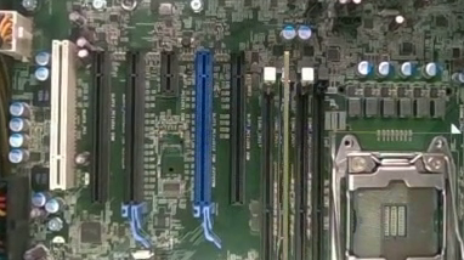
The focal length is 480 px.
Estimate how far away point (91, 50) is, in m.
0.282
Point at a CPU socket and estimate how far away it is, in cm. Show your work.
Location: (396, 239)
Edge pixels: (330, 220), (457, 220)
Size in pixels = 457 - 330 = 127 px
Physical size ≈ 7.8 cm
Depth = focal length · physical size / size in pixels = 480 · 7.8 / 127 = 29.5 cm
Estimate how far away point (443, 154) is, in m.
0.289
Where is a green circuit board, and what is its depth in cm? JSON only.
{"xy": [417, 23], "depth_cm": 29.4}
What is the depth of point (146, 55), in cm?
28.7
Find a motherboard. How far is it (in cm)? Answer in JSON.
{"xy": [226, 142], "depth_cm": 28.8}
